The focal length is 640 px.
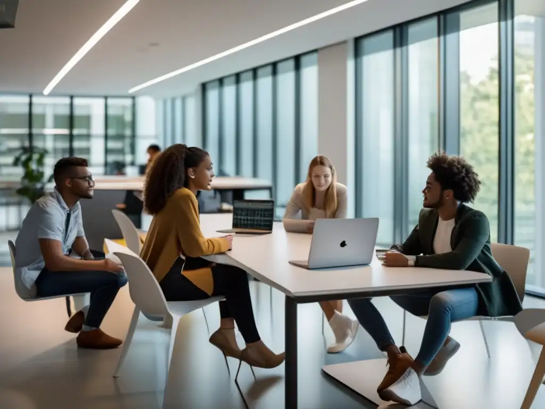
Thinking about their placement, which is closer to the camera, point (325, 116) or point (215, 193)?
point (215, 193)

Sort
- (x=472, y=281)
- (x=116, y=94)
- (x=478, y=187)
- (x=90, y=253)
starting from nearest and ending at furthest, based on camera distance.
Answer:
(x=472, y=281) → (x=478, y=187) → (x=90, y=253) → (x=116, y=94)

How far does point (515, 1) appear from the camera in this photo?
575 cm

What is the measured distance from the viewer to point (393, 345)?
3014 millimetres

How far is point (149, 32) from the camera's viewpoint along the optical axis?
7.63m

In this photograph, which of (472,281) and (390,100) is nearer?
(472,281)

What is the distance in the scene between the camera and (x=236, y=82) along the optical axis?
1205 centimetres

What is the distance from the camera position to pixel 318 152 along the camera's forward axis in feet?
30.2

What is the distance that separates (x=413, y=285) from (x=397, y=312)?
96.8 inches

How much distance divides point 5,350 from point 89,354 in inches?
21.9

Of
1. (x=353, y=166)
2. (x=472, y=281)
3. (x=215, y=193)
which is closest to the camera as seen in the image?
(x=472, y=281)

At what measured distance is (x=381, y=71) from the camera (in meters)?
7.89

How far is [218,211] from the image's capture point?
664cm

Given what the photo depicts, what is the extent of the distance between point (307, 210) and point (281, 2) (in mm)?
2732

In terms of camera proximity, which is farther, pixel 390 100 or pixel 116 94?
pixel 116 94

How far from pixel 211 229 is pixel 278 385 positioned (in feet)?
3.94

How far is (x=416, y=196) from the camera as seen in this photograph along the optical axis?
7430 millimetres

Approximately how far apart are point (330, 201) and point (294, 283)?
1730 millimetres

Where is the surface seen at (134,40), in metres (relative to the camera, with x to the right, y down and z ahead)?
(-1.78, -2.11, 8.24)

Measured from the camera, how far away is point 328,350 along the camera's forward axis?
380 centimetres

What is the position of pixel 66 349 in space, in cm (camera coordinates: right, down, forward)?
(-126, 89, 392)

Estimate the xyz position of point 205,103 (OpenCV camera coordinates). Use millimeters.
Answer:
(-1426, -2136, 13562)

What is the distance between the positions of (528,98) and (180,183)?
151 inches
